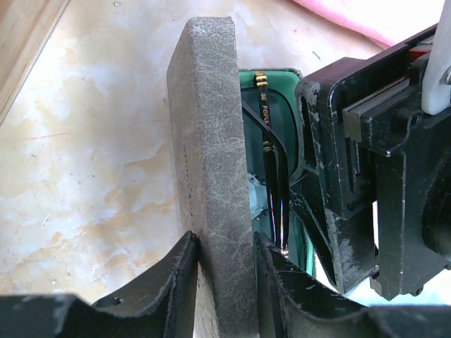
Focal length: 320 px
Does the pink cloth located at column 387, row 21 lie on the left-hand or right-hand side of the gripper? Return JSON.
Answer: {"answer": "right"}
How far ahead of the fingertips is the pink cloth located at column 387, row 21, measured along the gripper's pointing direction? Report lengths in inches. Return JSON.
Answer: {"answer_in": 5.5}
